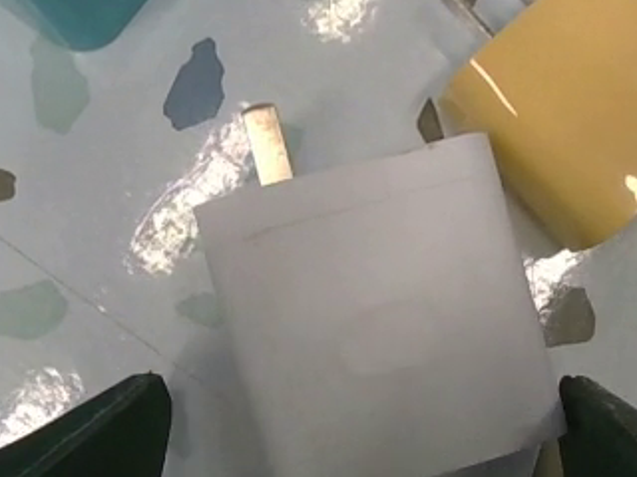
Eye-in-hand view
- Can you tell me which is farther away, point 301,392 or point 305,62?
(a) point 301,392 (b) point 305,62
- b
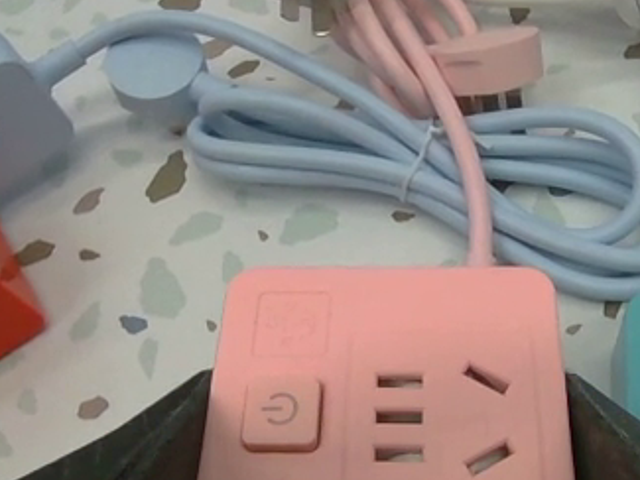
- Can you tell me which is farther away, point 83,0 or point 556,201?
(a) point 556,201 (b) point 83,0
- b
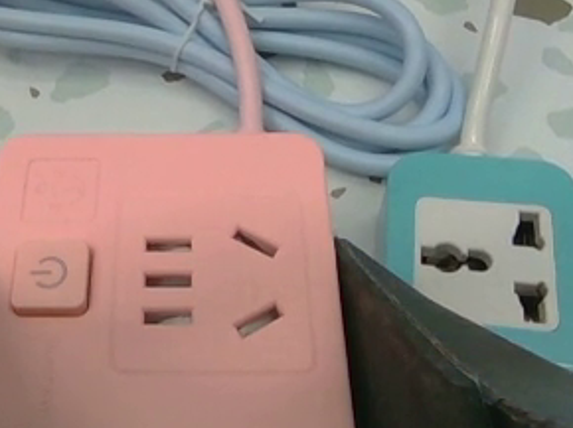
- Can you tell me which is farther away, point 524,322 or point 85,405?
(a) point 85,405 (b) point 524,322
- b
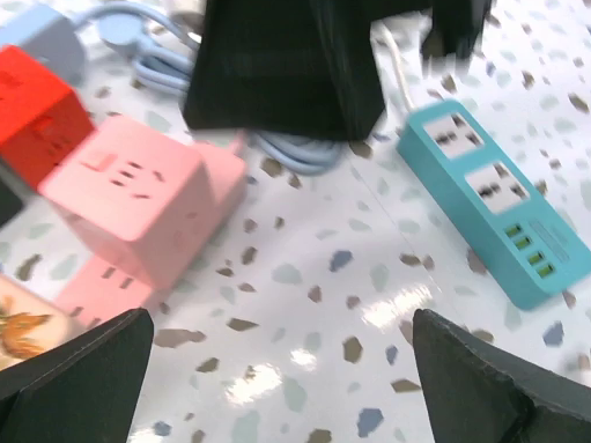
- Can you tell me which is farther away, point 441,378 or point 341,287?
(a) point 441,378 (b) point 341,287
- b
